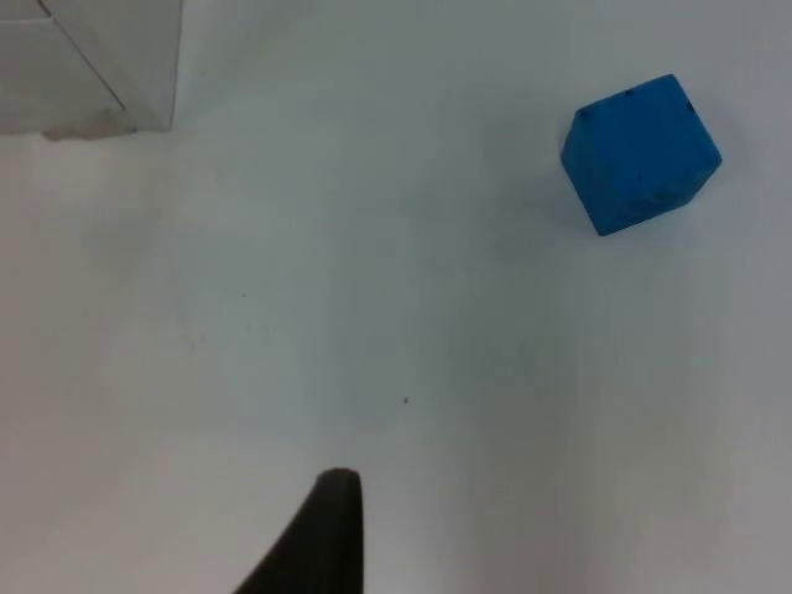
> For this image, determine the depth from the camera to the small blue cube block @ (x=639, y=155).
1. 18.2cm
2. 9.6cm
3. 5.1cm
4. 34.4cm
4
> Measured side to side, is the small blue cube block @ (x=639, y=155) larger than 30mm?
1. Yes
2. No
1
